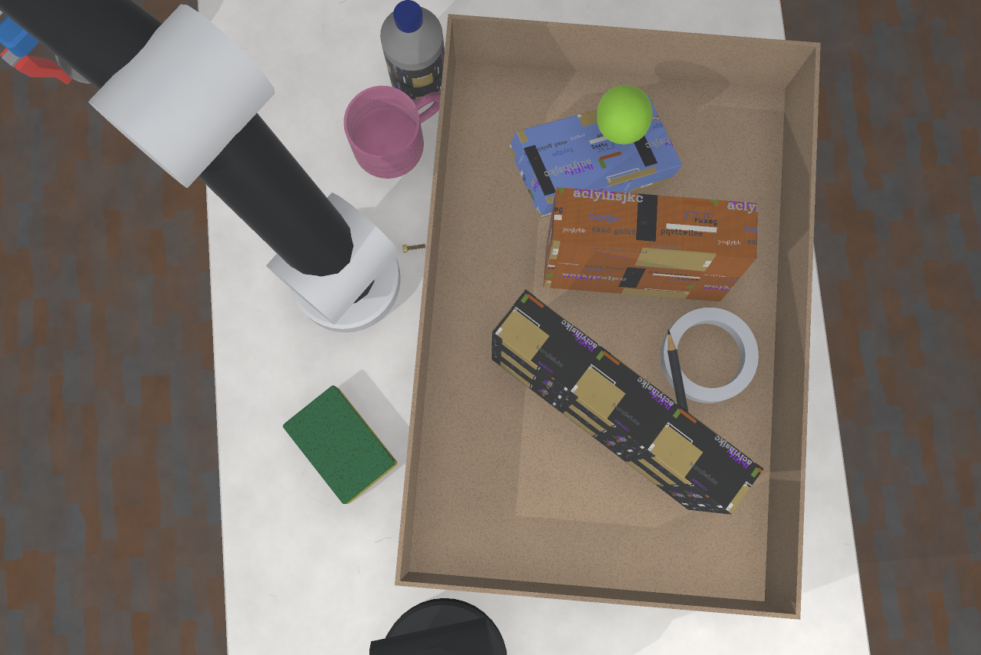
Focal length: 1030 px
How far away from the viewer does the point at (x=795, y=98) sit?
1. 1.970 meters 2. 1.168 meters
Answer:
2.
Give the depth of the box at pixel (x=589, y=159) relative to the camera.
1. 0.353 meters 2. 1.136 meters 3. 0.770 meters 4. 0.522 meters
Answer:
2.
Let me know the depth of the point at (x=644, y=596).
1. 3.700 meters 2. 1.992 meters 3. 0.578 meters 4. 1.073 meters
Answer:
4.
